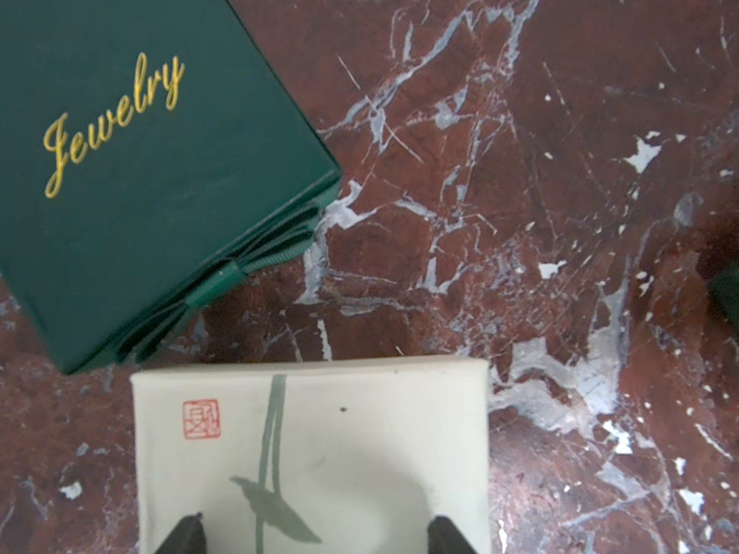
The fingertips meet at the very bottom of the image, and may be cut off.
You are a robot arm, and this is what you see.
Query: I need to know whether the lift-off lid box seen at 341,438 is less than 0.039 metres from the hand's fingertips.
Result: Yep.
